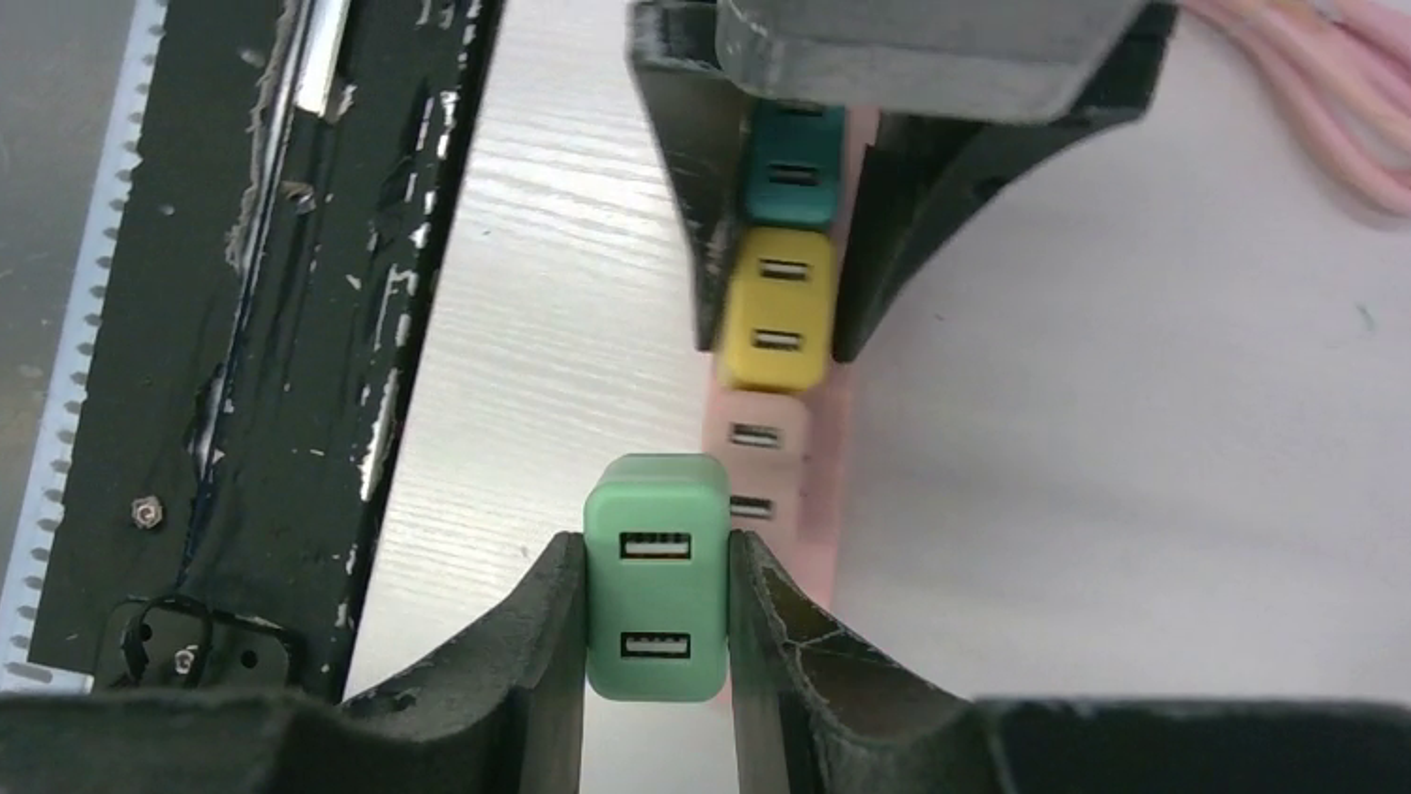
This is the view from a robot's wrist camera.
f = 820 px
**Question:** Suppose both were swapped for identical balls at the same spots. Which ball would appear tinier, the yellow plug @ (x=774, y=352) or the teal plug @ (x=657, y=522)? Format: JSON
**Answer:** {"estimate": "the yellow plug"}

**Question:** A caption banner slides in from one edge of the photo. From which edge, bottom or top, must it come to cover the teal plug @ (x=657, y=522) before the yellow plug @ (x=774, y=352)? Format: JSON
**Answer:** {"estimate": "bottom"}

